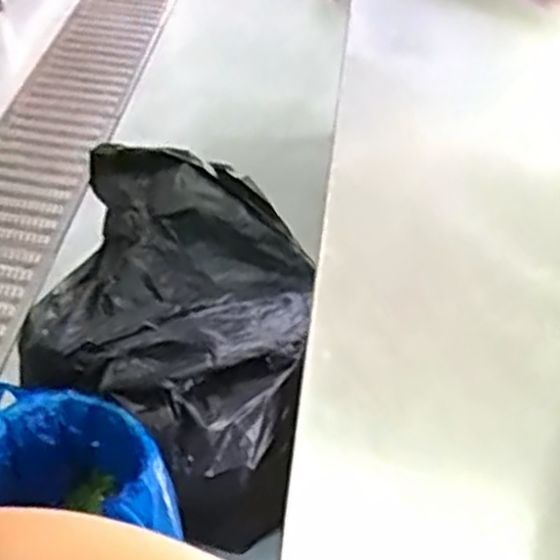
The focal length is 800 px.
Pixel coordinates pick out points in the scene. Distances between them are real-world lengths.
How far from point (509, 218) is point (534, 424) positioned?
0.23 m

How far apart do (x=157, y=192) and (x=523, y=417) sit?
3.222ft

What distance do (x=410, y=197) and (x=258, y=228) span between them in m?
0.70

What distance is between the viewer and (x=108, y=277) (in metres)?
1.32

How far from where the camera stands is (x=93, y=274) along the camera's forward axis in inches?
51.44

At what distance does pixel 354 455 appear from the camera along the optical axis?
47.5 centimetres

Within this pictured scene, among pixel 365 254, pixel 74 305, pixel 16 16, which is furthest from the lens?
pixel 16 16

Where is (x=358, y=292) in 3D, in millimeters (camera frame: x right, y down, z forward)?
(56, 9, 572)

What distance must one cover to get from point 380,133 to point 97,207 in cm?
109.2

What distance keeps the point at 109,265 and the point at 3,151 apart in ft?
2.58

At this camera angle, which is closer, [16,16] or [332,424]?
[332,424]

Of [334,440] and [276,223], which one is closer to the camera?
[334,440]

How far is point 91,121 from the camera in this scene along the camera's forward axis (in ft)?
7.04

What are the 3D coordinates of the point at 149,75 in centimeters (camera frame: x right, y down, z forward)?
(-36.4, -57.1, 227.3)

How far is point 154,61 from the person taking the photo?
236.0 cm

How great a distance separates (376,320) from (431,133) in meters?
0.28

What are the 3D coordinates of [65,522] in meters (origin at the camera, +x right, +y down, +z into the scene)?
(-0.081, 0.092, 0.300)

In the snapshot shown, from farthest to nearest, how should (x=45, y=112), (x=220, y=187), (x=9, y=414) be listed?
(x=45, y=112) > (x=220, y=187) > (x=9, y=414)

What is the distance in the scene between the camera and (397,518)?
1.501 feet

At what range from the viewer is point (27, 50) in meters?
2.50

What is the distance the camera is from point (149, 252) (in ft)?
4.38

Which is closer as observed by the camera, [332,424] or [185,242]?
[332,424]

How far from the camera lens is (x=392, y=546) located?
1.476 feet
